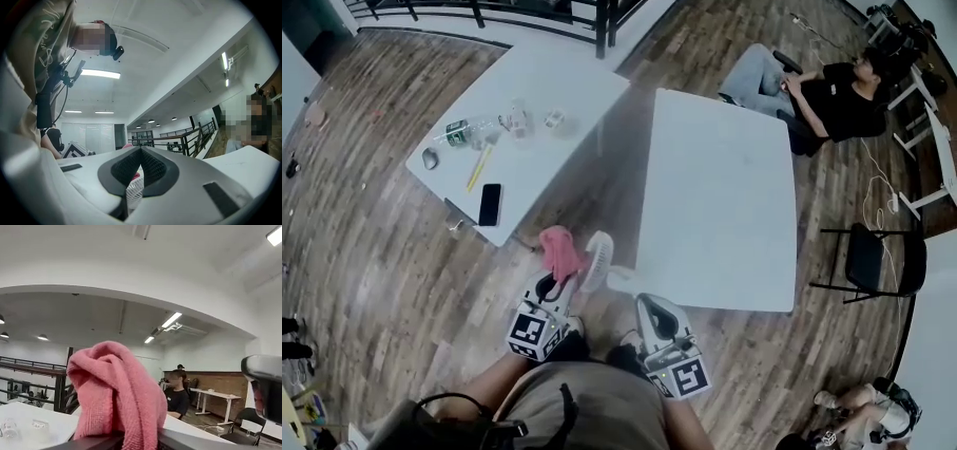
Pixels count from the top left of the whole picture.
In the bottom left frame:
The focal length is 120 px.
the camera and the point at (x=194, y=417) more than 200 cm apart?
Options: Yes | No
Yes

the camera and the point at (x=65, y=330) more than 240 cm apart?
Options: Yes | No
Yes

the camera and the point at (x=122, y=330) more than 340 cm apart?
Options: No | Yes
Yes

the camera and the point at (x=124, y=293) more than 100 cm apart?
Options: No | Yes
Yes

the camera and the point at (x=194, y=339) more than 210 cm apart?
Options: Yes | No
Yes

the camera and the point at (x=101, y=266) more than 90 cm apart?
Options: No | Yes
Yes

